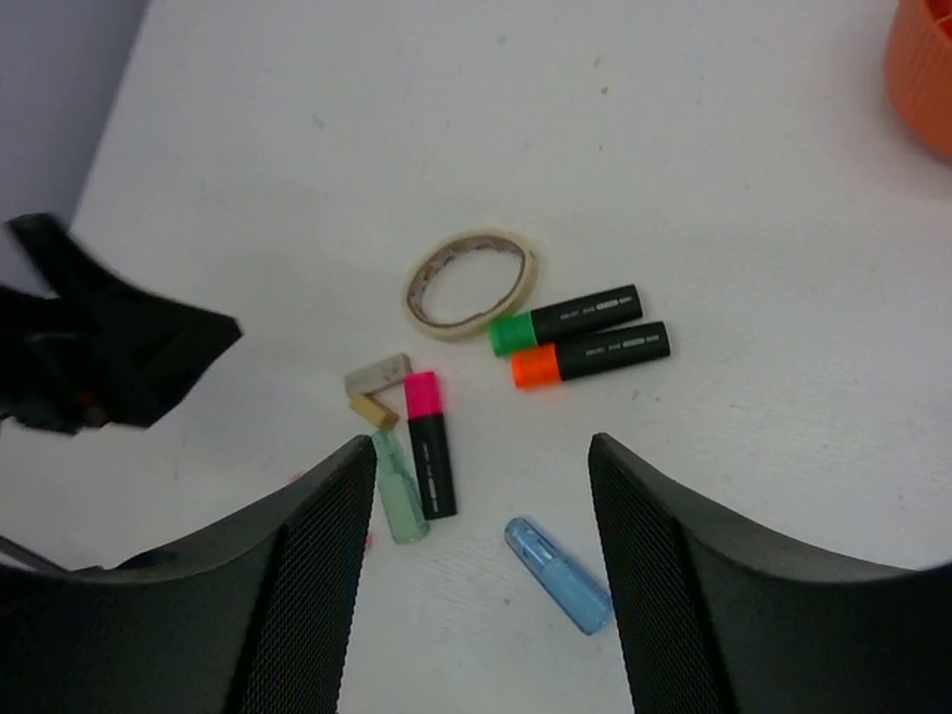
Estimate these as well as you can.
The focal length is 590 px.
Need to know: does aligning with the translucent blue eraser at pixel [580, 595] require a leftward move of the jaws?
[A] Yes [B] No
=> [B] No
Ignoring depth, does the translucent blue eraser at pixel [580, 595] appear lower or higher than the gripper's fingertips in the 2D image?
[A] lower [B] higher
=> [A] lower
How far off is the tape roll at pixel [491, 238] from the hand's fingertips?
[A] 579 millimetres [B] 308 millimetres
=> [B] 308 millimetres
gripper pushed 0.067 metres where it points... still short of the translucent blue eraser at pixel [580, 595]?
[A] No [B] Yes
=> [A] No
